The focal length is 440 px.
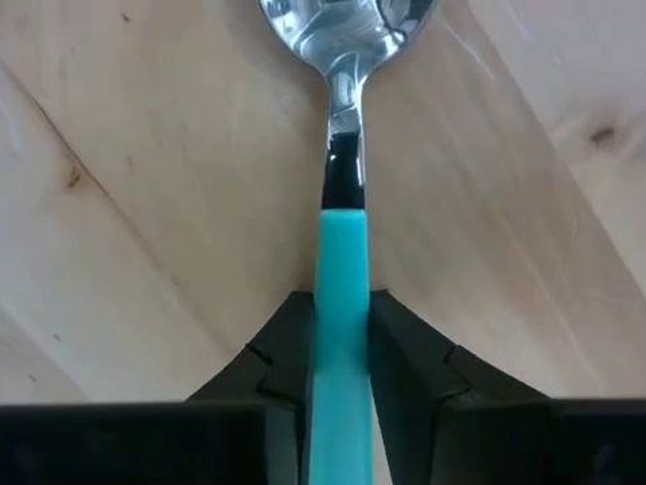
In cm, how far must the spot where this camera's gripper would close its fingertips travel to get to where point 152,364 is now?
5.5

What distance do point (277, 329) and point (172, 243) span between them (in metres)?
0.041

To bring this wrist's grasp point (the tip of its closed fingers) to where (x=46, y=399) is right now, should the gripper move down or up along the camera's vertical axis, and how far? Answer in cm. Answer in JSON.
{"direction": "down", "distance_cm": 2.7}

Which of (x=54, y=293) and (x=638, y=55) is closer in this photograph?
(x=638, y=55)

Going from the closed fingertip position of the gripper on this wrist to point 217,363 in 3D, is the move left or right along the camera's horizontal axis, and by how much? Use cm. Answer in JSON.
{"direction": "left", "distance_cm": 3.5}

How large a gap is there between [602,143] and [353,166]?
0.054m

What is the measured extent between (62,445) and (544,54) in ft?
0.340

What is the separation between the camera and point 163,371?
0.385 ft

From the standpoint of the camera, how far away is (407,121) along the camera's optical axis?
0.317ft

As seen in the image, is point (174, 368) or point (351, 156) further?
point (174, 368)

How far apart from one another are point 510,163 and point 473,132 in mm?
11

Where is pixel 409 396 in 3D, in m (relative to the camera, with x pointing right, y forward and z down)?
(0.014, 0.072, 0.025)

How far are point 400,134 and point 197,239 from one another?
0.054 metres

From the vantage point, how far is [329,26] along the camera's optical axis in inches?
3.46

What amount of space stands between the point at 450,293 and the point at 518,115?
0.141 feet

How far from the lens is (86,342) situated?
0.116 m

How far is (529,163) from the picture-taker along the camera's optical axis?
9.8 centimetres

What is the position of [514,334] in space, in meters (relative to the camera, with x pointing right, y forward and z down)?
(0.047, 0.110, 0.023)

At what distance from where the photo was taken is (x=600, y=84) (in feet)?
0.303

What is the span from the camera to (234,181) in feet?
0.335

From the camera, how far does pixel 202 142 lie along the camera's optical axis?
100 millimetres

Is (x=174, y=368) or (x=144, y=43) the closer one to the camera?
(x=144, y=43)

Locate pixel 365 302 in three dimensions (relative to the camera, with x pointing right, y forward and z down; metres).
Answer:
(0.009, 0.097, 0.013)

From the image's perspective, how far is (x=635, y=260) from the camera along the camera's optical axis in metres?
0.103

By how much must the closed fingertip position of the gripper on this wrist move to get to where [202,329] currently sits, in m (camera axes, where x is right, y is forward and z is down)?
(-0.038, 0.004, 0.004)
